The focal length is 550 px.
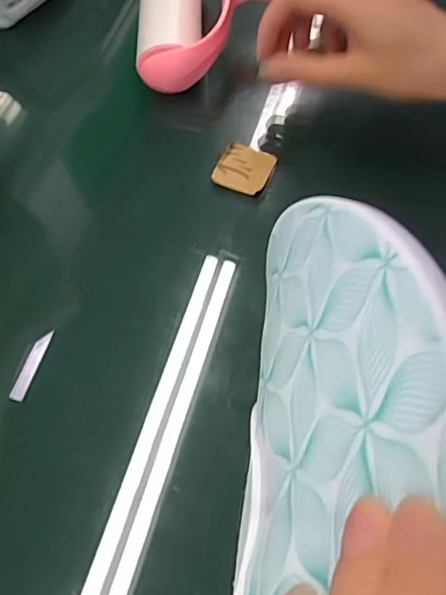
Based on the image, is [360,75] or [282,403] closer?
[282,403]

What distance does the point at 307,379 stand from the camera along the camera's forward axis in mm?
163

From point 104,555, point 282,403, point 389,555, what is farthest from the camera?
point 104,555

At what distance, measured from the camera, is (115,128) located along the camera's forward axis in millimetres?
724

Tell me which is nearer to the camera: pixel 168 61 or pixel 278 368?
pixel 278 368

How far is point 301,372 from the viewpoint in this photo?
168 millimetres

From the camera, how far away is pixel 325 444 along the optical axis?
14.9 cm

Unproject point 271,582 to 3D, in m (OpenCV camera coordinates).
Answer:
(0.013, 0.071, 0.158)

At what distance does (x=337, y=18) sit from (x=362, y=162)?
0.116 m

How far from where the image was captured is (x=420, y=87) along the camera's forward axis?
275mm

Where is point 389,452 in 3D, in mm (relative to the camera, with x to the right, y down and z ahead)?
(35, 31, 123)

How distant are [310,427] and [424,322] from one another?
0.170 ft

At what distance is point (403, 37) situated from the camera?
26.3 cm

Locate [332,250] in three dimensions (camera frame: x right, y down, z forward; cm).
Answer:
(3.2, -1.4, 15.9)

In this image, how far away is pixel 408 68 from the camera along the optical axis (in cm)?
27.0

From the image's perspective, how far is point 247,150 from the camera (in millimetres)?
340

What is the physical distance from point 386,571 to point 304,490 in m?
0.053

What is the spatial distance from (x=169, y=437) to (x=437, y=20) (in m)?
0.958

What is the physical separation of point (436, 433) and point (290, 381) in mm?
66

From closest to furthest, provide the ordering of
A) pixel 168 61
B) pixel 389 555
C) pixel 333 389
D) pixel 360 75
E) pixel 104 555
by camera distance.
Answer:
pixel 389 555 → pixel 333 389 → pixel 360 75 → pixel 168 61 → pixel 104 555

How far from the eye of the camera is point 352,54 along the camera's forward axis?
0.278 meters

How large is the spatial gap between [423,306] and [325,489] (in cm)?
5.3

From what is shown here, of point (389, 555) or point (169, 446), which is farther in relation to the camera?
point (169, 446)
